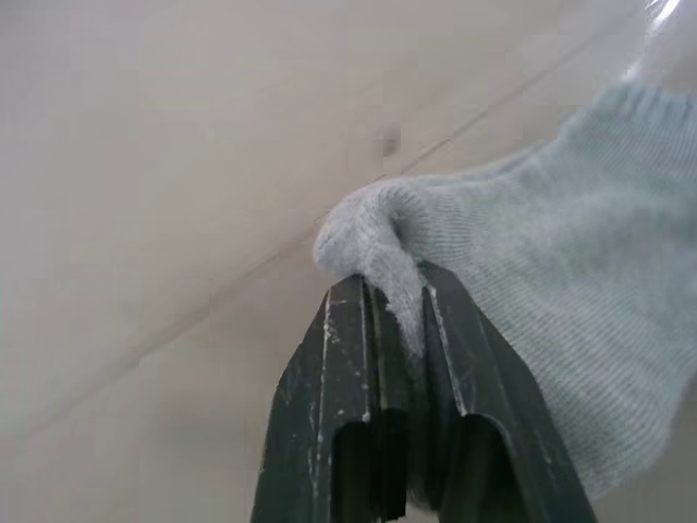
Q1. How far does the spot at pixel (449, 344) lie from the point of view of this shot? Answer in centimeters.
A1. Approximately 6.2 centimeters

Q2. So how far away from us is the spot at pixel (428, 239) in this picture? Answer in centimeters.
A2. Approximately 9.3 centimeters

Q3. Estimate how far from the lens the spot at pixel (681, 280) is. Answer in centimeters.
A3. Approximately 10.3 centimeters

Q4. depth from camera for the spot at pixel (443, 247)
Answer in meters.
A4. Approximately 0.095 meters

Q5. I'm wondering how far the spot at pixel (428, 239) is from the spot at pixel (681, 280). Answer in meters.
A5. Approximately 0.065 meters

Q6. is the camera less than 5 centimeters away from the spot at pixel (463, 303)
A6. Nope

